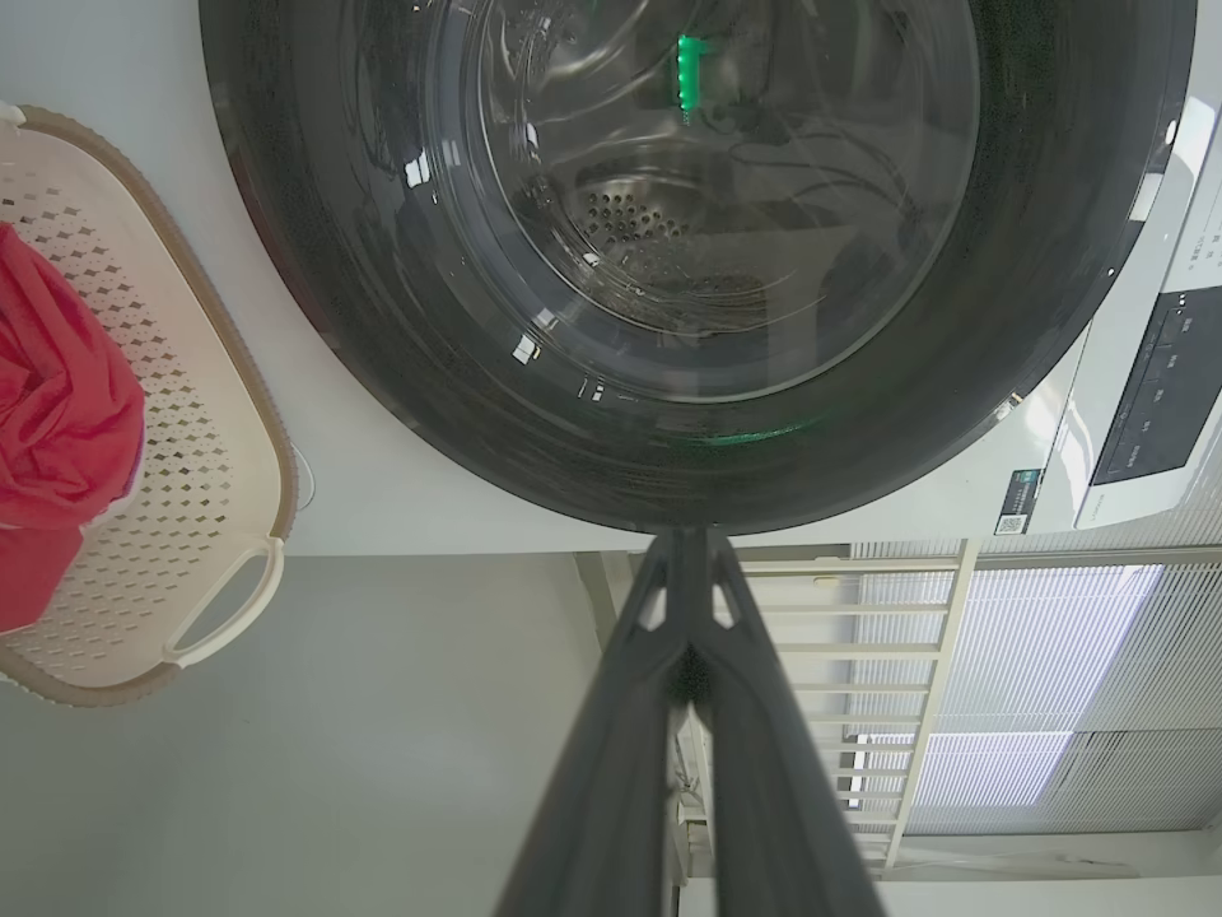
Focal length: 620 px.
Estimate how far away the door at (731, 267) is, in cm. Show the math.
Actual span: about 48.7 cm
Edges: (281, 267), (1116, 267)
Span in the image = 1116 - 281 = 835 px
Distance = focal length * actual span / span in the image = 620 * 48.7 / 835 = 36.2 cm
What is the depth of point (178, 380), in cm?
44.1
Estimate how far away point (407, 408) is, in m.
0.423
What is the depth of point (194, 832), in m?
0.539
